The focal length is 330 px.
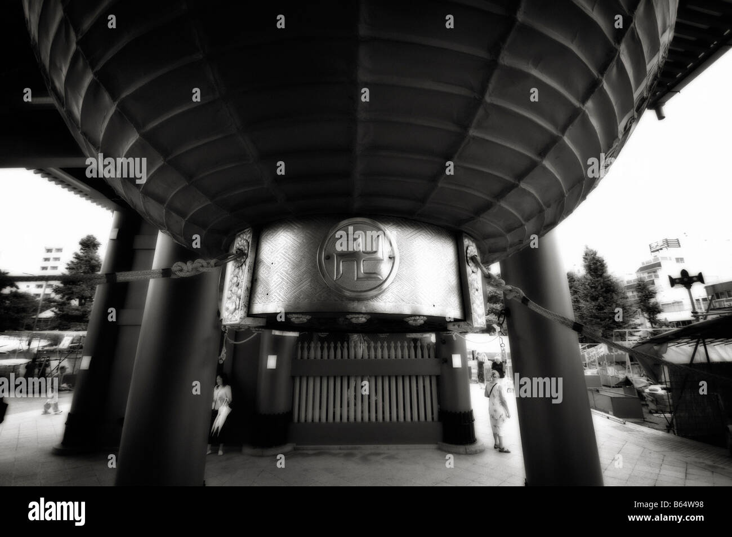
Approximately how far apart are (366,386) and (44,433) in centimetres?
786

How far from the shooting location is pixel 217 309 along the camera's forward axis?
9.68ft

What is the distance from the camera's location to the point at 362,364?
24.3 ft

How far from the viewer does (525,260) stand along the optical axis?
340cm

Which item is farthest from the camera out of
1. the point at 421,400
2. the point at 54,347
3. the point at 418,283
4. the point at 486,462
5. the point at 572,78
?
the point at 54,347

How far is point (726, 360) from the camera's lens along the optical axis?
7.49 meters

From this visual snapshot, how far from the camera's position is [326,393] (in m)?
7.43

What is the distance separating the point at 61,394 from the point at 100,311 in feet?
38.5

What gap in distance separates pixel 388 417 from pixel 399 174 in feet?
23.6

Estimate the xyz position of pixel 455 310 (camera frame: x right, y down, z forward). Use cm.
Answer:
(39, 18, 143)

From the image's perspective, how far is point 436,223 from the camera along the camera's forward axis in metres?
1.43

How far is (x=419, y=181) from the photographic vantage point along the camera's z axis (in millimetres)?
1098

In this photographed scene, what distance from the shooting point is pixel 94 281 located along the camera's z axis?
49.4 inches

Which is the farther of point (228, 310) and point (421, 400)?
point (421, 400)

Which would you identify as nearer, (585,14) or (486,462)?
(585,14)

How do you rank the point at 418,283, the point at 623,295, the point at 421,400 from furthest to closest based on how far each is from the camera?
the point at 623,295, the point at 421,400, the point at 418,283

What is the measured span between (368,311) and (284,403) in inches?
262

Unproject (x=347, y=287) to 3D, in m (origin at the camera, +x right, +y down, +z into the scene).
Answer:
(-0.07, 0.07, 1.23)

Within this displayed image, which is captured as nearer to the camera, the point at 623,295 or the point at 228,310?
the point at 228,310

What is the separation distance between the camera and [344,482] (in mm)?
5219

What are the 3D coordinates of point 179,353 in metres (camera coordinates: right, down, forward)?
(-1.59, 0.72, 2.78)

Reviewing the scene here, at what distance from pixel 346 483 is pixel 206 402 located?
11.0 feet

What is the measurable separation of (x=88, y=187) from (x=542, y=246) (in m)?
7.40
